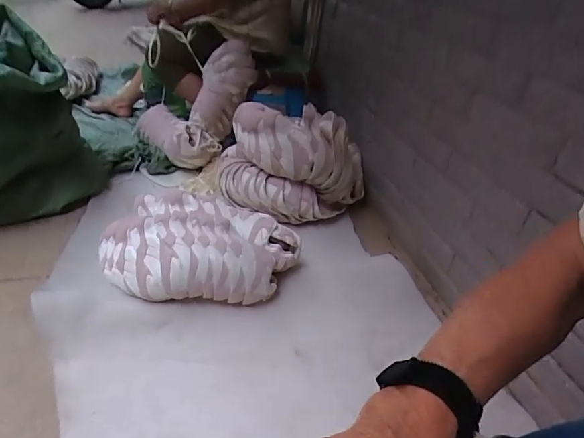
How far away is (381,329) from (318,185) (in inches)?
18.29

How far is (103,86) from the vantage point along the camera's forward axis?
2.394m

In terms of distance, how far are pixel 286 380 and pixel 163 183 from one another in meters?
0.864

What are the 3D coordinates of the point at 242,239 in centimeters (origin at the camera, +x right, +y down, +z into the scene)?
(-11.3, 4.6, 93.5)

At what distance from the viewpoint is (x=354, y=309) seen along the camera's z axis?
951 mm

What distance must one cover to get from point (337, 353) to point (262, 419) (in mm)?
207

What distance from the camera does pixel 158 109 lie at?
1.552 m

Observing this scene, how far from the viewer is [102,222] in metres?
1.276

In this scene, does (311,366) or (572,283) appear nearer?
(572,283)

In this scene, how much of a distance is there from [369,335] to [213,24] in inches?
48.51

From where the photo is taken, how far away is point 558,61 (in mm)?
678

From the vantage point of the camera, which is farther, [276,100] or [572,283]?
[276,100]

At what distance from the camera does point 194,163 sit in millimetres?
1457

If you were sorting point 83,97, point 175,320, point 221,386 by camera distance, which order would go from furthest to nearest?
point 83,97 > point 175,320 > point 221,386

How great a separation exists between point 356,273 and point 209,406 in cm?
46.0

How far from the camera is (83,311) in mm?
857

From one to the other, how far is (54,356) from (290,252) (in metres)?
0.518

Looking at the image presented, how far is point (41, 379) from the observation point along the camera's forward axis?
0.763 metres

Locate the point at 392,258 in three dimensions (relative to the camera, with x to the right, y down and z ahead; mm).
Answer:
(257, 100, 1052)

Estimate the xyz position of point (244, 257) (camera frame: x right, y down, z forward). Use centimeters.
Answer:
(-10.0, 8.2, 87.6)

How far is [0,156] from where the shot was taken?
104.0 centimetres

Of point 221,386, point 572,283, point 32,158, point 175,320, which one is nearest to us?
point 572,283

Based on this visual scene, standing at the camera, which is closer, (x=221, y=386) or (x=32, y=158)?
(x=221, y=386)
